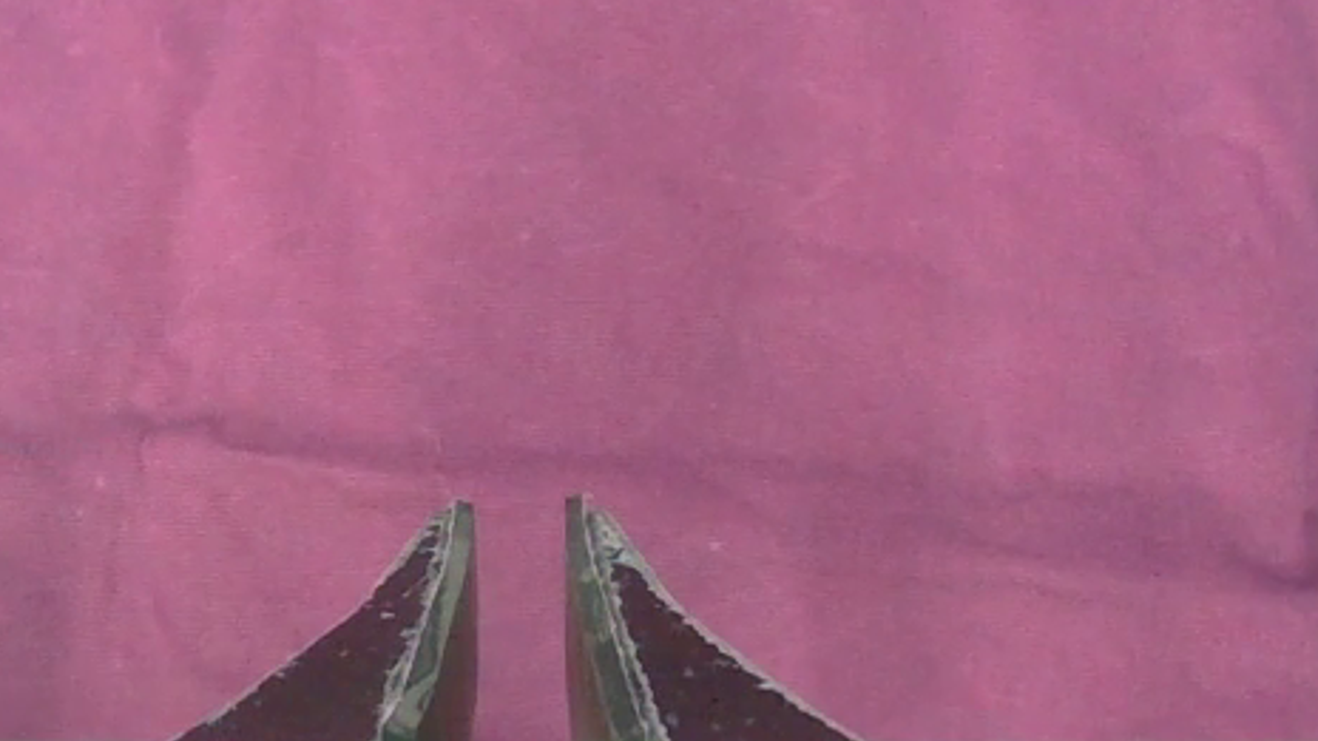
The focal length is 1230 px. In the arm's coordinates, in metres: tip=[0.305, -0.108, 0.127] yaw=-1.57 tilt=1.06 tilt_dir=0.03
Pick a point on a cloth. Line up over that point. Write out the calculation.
Cloth: at (106, 143)
Going straight down, the gripper lands at: (545, 565)
Error right in the picture ≈ -0.101 m
Error up in the picture ≈ 0.096 m
Picture right, in the arm's axes = (cos(yaw), sin(yaw)) = (cos(-1.57), sin(-1.57)) = (0.001, -1.000)
Picture up, in the arm's axes = (-sin(yaw), cos(yaw)) = (1.000, 0.001)
Move = error right * picture right + error up * picture up = -0.101 * (0.001, -1.000) + 0.096 * (1.000, 0.001) = (0.096, 0.101) m
New position = tip + move = (0.305, -0.108) + (0.096, 0.101) = (0.401, -0.007) m
Distance to move = sqrt(0.096^2 + 0.101^2) = 0.139 m
Already lined up (within 0.02 m)? 0.139 >= 0.02, so no
